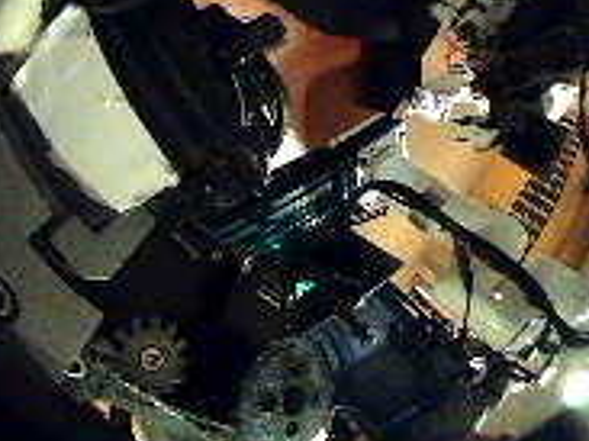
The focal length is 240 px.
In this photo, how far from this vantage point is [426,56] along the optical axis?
0.28 m

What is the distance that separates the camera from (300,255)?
0.60 metres

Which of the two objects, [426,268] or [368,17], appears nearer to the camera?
[368,17]

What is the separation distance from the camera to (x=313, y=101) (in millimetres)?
246

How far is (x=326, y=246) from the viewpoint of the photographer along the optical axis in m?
0.62

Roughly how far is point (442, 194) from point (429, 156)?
7.184 feet

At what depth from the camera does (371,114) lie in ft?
1.01

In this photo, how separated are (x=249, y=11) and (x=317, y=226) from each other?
17.78 inches

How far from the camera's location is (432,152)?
2.26 metres

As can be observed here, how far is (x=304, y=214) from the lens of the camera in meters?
0.49

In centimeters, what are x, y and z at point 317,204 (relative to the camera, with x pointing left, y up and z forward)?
(-4.2, 3.0, 49.0)

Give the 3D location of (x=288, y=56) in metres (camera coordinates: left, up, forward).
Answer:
(0.006, 0.147, 0.191)

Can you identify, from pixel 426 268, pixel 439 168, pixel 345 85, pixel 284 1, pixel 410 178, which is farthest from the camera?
pixel 426 268

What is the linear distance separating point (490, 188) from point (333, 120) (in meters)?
5.12

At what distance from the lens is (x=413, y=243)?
3882mm

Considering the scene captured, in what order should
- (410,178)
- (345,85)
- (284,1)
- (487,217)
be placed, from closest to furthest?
(284,1) → (345,85) → (487,217) → (410,178)

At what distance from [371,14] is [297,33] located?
94mm

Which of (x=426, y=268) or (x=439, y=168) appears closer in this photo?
(x=439, y=168)

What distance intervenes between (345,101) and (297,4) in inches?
5.53

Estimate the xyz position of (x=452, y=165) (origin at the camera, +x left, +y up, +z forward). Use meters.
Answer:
(-1.946, 0.457, 2.805)

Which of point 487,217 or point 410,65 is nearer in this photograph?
point 410,65

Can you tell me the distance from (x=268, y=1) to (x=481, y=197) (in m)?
5.20

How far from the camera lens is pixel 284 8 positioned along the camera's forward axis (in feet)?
0.48
